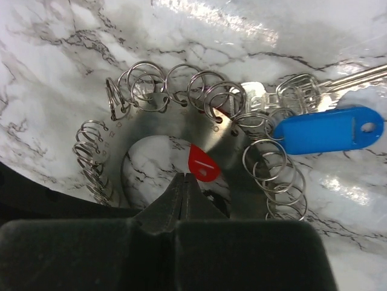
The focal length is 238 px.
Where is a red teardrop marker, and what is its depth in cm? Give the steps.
Position in the image: (203, 165)
Edge pixels: (189, 154), (214, 179)
Size in pixels = √((214 − 189)² + (179 − 154)²) = 35 px
True size ≈ 2.3 cm
Depth = focal length × true size ÷ size in pixels = 238 × 2.3 ÷ 35 = 15.6 cm
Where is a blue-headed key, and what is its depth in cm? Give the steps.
Position in the image: (326, 130)
Edge pixels: (326, 111), (331, 151)
Size in pixels = √((331 − 326)² + (151 − 111)²) = 40 px
True size ≈ 2.1 cm
Depth = focal length × true size ÷ size in pixels = 238 × 2.1 ÷ 40 = 12.5 cm
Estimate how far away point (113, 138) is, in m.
0.177
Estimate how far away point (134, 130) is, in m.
0.167
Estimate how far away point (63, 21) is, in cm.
16.1
